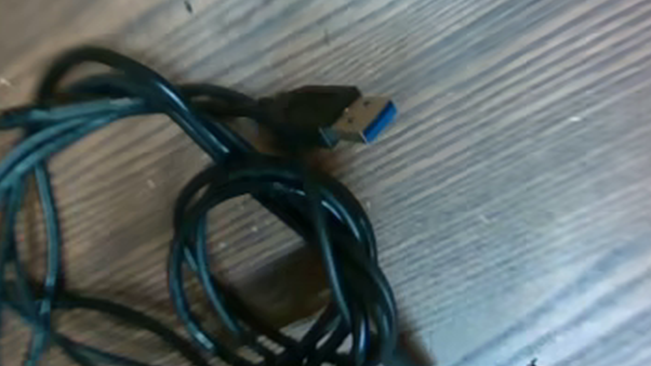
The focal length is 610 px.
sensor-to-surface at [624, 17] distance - 20.2 cm
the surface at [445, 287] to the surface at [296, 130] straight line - 8.1 cm
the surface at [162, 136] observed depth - 21.1 cm
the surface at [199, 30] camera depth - 20.3 cm
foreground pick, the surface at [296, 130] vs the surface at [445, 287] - the surface at [296, 130]
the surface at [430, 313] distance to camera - 22.6 cm
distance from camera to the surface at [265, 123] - 20.5 cm
